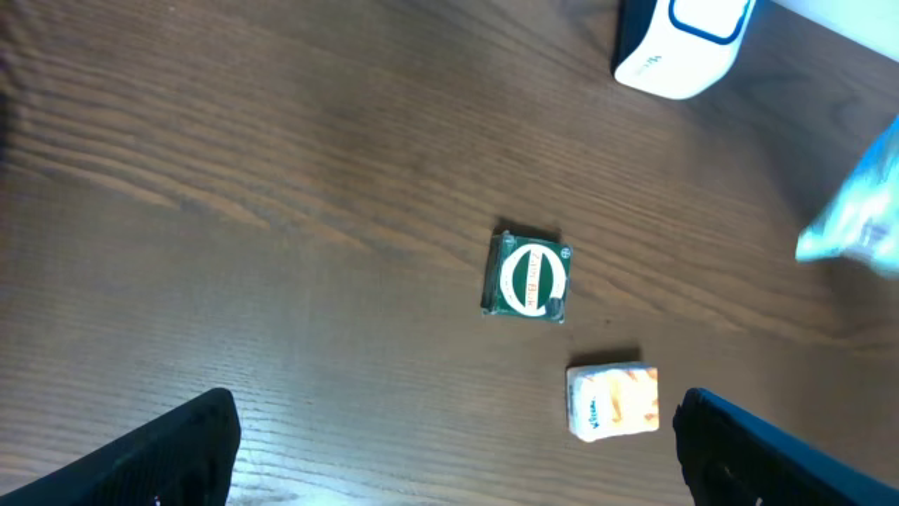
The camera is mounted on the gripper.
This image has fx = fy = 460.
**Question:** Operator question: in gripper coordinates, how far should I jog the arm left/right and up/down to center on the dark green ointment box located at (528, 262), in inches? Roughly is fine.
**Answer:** Right by 2in, down by 4in.

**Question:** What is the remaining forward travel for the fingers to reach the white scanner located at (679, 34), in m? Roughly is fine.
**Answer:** Roughly 0.33m.

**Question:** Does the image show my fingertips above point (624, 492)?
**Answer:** Yes.

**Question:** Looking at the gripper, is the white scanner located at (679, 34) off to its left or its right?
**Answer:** Right.

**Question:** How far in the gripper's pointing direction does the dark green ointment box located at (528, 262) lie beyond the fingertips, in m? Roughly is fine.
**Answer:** Roughly 0.25m.

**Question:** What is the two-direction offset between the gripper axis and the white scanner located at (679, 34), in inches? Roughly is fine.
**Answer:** Right by 7in, up by 3in.

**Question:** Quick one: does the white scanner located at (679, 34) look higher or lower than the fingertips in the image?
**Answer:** Higher.

